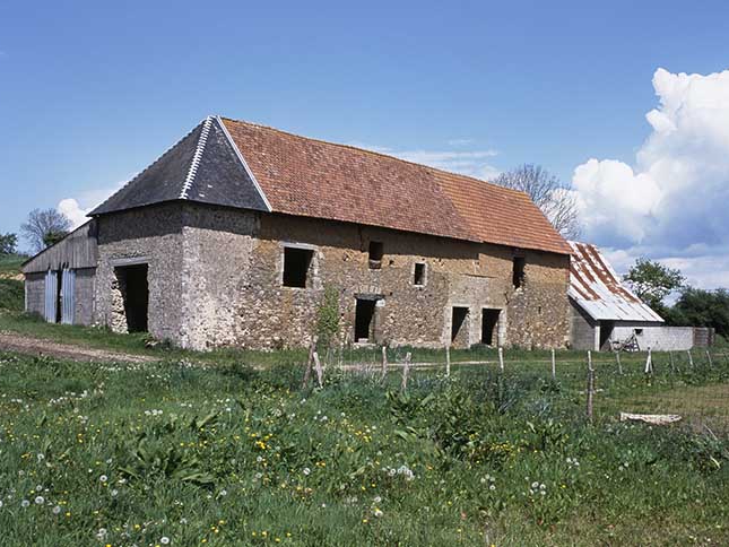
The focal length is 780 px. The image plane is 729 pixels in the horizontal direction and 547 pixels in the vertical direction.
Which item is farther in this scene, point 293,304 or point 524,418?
point 293,304

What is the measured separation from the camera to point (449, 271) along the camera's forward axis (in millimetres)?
28081

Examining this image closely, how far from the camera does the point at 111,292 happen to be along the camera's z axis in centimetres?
2417

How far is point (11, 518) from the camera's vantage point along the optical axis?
5.33 metres

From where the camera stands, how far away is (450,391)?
10094mm

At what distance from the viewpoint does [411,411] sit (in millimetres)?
10077

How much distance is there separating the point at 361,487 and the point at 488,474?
4.80ft

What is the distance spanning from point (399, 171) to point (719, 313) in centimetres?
3359

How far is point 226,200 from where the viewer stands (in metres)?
21.9

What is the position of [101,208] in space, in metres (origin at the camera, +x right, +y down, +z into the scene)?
(-8.20, -2.03, 24.61)

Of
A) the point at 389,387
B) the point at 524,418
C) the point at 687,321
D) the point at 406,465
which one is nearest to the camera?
the point at 406,465

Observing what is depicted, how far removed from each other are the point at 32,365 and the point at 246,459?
8314 mm

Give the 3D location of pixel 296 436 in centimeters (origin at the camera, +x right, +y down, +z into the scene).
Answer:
(-70, 169, 807)

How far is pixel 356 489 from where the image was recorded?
23.3 ft

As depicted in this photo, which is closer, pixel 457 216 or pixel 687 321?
pixel 457 216

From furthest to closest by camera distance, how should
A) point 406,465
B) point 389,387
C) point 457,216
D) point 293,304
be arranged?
1. point 457,216
2. point 293,304
3. point 389,387
4. point 406,465

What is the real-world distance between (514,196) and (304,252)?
13444mm

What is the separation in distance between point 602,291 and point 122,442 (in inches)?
1302

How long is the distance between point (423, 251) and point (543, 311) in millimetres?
7806

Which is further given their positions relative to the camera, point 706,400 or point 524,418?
point 706,400

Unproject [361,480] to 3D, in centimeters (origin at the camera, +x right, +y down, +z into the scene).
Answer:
(-3, 194, 729)

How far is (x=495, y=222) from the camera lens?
31036mm

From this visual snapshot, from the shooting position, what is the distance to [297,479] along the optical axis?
280 inches
